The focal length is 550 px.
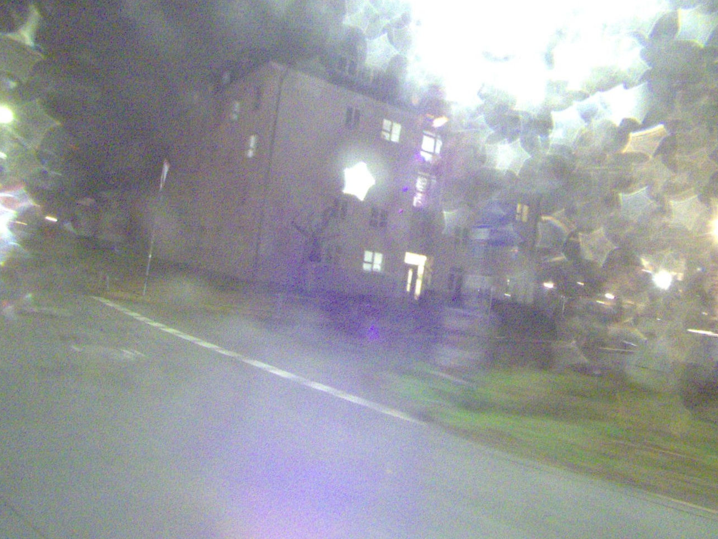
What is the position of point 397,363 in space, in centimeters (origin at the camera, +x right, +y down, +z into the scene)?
(77, 177, 1070)

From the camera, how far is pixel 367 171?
111 ft

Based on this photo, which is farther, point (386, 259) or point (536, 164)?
point (386, 259)

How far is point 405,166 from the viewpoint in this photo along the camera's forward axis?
35.4m

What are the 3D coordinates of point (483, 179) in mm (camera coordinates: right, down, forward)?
(1512, -1041, 6570)

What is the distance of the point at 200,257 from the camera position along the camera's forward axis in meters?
38.3

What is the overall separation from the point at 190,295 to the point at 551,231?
493 inches

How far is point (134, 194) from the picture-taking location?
65.1 m

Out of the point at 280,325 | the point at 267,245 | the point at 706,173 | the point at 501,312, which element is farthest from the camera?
the point at 267,245

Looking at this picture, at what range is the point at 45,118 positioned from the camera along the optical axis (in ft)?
114

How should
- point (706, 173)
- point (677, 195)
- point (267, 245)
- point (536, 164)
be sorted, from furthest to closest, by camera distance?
point (267, 245), point (677, 195), point (706, 173), point (536, 164)

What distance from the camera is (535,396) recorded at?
827 cm

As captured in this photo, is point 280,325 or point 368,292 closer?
point 280,325

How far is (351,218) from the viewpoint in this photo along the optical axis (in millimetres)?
33574

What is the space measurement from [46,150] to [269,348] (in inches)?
1338

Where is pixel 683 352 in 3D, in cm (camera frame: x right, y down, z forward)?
(472, 116, 780)

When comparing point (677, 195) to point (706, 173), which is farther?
point (677, 195)

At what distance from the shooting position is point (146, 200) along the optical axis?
65.9 m

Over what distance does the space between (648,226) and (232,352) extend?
7018 centimetres

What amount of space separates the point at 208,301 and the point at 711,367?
1294cm

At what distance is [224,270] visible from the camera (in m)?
33.7

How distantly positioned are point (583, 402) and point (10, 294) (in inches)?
469

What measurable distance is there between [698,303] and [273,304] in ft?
45.1
